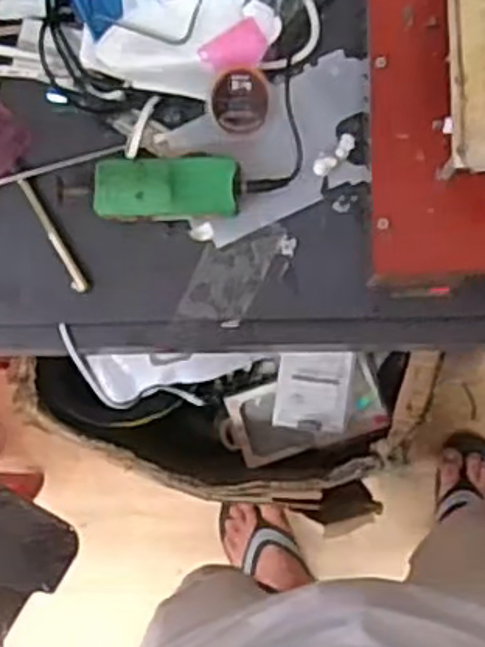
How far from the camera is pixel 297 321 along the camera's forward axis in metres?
0.644

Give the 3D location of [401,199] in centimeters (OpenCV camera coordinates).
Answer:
(9.7, -7.6, 56.0)

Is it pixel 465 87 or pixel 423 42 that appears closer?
pixel 465 87

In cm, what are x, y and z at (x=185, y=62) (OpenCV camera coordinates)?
(-3.9, -17.5, 60.9)

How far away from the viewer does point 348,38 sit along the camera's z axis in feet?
2.112

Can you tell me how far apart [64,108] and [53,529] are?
46.2 centimetres

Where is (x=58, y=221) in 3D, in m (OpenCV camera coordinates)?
(-0.134, -0.074, 0.646)

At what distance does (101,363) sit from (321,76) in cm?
61.0

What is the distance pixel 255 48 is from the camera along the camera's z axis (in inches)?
24.62

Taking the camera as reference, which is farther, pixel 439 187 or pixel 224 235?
pixel 224 235

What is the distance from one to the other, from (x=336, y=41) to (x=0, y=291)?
30.2cm

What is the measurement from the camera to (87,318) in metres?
0.663

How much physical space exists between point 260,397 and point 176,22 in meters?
0.730

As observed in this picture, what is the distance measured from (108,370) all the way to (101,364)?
0.011 metres

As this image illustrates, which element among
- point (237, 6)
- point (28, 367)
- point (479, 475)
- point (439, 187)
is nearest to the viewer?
point (439, 187)

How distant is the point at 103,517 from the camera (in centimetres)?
146.1

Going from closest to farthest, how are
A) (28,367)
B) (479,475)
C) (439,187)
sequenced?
(439,187) → (28,367) → (479,475)

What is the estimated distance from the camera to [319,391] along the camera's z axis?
1209mm

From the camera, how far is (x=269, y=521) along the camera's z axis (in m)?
1.366

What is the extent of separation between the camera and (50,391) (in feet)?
3.653

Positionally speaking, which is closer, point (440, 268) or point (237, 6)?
point (440, 268)

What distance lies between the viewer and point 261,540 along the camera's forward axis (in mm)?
1348

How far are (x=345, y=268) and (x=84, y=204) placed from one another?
192mm
